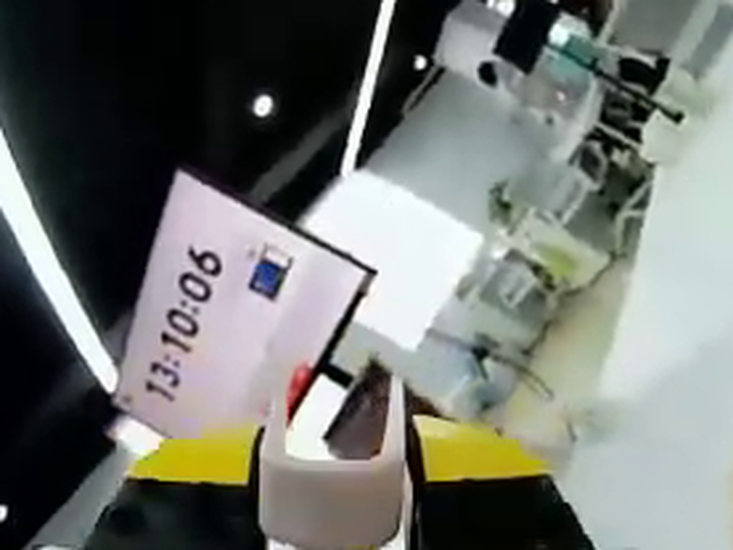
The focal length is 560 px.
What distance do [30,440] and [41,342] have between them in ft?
3.213

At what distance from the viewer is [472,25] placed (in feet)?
19.647

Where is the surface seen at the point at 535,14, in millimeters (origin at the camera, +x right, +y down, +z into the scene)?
(1264, -1840, 3618)

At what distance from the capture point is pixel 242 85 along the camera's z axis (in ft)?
10.528

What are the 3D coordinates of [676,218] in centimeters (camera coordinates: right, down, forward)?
(54.5, -7.7, 87.8)

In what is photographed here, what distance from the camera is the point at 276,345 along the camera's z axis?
36.14 inches

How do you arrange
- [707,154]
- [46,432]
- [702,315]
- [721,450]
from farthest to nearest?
[46,432] → [707,154] → [702,315] → [721,450]

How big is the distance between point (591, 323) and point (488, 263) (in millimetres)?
1417

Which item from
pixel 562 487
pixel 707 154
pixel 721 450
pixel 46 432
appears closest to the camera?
pixel 721 450

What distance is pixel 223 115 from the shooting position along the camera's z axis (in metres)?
3.242

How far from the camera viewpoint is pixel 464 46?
238.91 inches

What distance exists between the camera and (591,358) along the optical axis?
3.310 meters

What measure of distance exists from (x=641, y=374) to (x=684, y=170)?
0.468m

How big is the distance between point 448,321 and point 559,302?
1.088m

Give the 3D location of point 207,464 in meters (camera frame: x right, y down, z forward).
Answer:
(-0.026, 0.033, 0.088)

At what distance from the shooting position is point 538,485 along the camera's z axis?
83 millimetres

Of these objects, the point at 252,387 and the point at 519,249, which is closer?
the point at 252,387

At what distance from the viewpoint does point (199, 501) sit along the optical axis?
78 millimetres

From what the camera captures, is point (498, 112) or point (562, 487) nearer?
point (562, 487)

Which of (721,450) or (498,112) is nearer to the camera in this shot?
(721,450)

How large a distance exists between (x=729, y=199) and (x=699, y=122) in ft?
1.245

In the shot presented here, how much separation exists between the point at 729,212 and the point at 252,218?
69.9 cm

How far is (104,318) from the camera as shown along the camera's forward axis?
3413 millimetres
